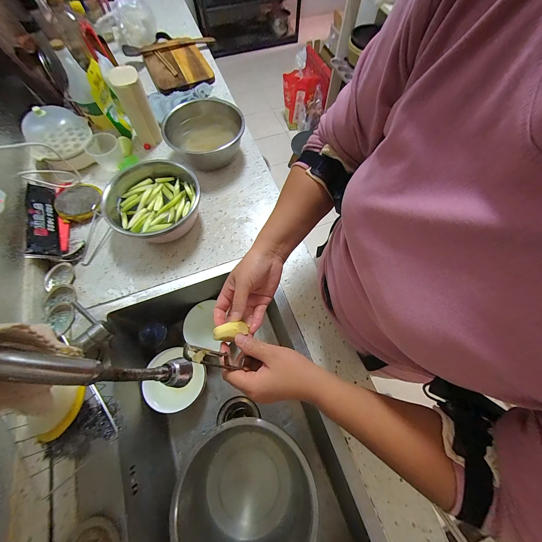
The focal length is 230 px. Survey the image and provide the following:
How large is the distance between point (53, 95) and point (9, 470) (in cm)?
87.4

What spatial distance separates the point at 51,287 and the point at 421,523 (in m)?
0.834

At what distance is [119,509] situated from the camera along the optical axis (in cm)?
38.8

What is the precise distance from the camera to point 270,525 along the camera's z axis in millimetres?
492

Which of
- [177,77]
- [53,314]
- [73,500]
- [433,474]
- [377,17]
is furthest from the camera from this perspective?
[377,17]

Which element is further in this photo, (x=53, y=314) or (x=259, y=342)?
(x=53, y=314)

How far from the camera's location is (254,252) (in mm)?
335

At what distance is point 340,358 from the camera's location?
47.6 centimetres

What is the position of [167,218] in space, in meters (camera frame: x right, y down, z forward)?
(-0.241, -0.123, 0.545)

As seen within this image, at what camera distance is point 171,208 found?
55.2 cm

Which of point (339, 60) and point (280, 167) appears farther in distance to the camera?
point (280, 167)

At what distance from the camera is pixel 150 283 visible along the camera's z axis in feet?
1.743

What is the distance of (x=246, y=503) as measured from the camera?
1.668 ft

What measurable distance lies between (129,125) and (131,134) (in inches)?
0.96

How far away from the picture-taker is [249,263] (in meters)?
0.328

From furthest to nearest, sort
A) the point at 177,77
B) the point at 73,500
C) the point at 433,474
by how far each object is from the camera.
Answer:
the point at 177,77 > the point at 73,500 > the point at 433,474

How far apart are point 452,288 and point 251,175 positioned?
590 mm

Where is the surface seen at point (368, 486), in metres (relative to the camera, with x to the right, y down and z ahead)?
(0.165, 0.366, 0.397)

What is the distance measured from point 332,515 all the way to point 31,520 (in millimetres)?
557

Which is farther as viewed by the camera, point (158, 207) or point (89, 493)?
point (158, 207)

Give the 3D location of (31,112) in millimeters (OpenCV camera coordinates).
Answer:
(-571, -378, 559)

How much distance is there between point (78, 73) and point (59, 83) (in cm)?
11.4

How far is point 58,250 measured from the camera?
0.529 meters
